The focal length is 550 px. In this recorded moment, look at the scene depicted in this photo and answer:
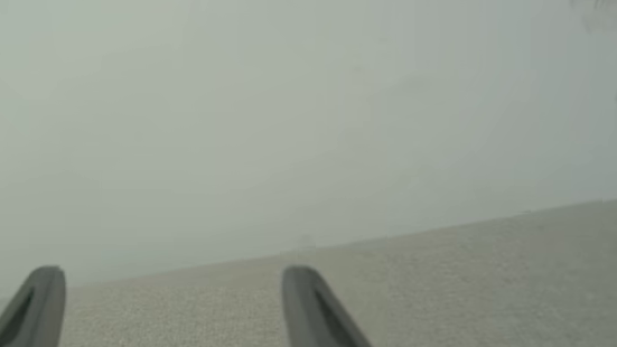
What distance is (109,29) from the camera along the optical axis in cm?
58.1

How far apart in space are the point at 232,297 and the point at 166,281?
0.272 ft

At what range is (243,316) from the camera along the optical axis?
378mm

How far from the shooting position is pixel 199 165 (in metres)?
0.637

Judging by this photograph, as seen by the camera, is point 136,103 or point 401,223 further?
point 401,223

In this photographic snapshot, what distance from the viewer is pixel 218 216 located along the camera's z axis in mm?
660

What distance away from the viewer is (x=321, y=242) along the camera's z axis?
680mm

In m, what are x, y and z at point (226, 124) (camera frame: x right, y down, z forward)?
(-0.092, -0.056, 0.625)

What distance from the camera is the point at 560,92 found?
2.116 ft

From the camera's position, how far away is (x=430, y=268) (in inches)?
16.22

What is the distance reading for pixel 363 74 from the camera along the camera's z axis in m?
0.621

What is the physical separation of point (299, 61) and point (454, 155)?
0.654ft

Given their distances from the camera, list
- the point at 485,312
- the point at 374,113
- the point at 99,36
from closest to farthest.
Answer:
the point at 485,312 → the point at 99,36 → the point at 374,113

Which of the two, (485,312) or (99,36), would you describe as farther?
(99,36)

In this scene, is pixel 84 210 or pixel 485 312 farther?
pixel 84 210

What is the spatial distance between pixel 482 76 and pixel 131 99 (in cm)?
36.9

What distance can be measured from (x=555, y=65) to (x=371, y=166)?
0.656 ft

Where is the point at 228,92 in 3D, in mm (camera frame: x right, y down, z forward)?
(-87, -90, 614)

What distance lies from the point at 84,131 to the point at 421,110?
0.374m

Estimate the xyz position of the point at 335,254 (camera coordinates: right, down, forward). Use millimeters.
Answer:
(21, 65, 455)

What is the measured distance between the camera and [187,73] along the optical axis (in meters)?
0.604

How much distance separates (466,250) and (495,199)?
0.263 m

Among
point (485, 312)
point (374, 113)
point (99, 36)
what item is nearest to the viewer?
point (485, 312)
